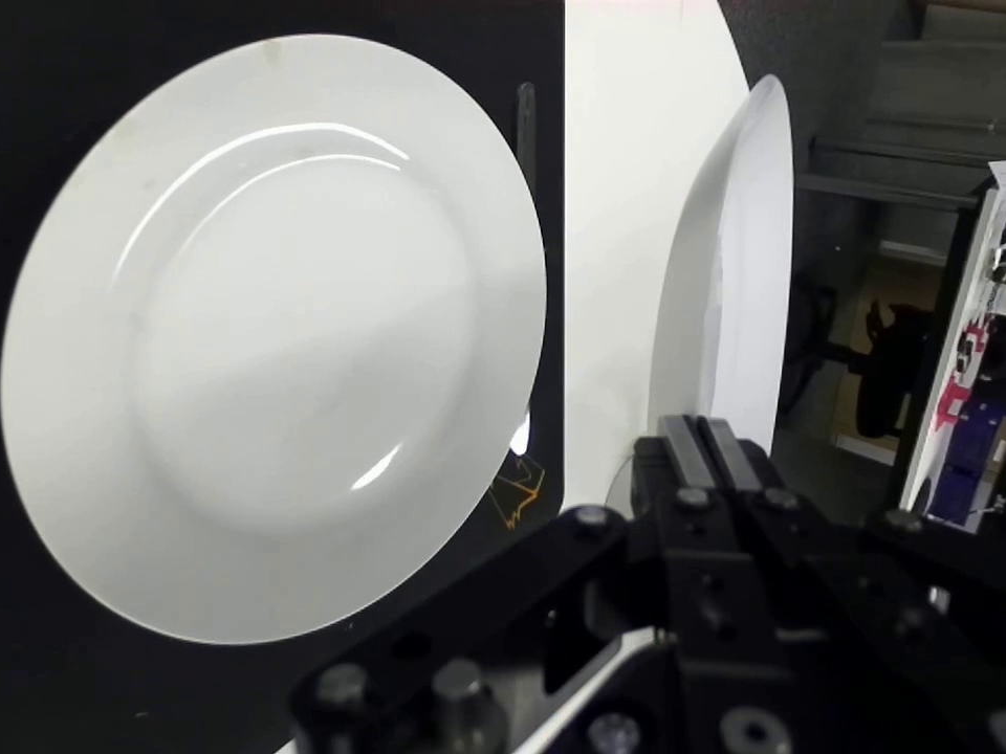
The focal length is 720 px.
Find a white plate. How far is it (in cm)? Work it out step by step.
Pixel: (278, 307)
Edge pixels: (132, 620), (413, 58)
Size in the image = √((413 - 132)² + (620 - 58)²) = 628 px
Actual size ≈ 22.7 cm
Depth = focal length × actual size / size in the image = 720 × 22.7 / 628 = 26.0 cm
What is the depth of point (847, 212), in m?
3.107
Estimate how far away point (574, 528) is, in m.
0.117
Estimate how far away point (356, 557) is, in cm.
33.2
